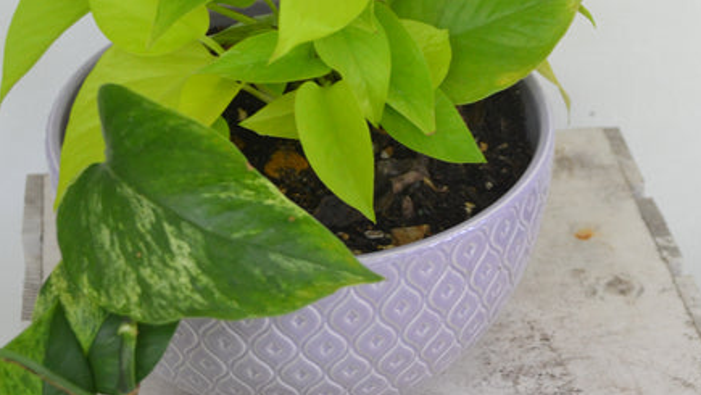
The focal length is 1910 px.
Q1. Am I right that the spot at (x=506, y=394) is closer to the camera than the potted plant at (x=326, y=68), or not? True or false?
A1. false

Q2. Estimate the distance that separates the bowl-shaped planter at (x=366, y=320) and the potted plant at (x=326, y=68). Roughly is fine.
A2. ~113 mm

Q3. Roughly how far is the spot at (x=424, y=349) from the spot at (x=629, y=229) in the actual scene? Roughly is fine.
A3. ~243 mm

Q4. Find the depth of the bowl-shaped planter at (x=366, y=320). Roughly is fine.
A4. ~831 mm

Q5. Estimate the distance from the camera to the spot at (x=629, y=229). Roughly is fine.
A5. ~1066 mm

